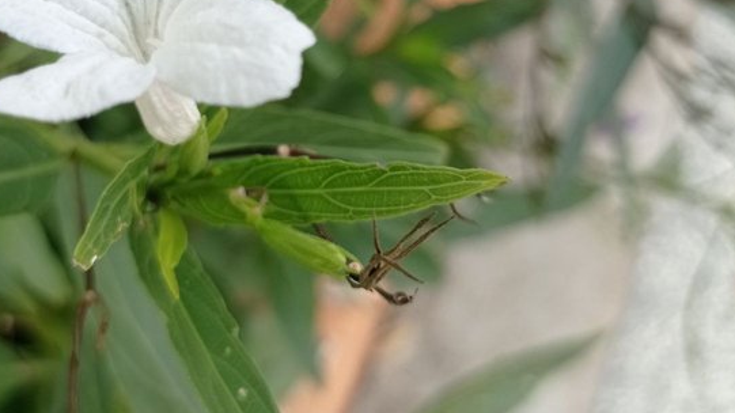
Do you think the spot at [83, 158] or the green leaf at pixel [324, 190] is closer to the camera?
The green leaf at pixel [324, 190]
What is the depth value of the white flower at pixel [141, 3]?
~22 centimetres
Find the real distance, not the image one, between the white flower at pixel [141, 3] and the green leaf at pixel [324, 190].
~3 centimetres
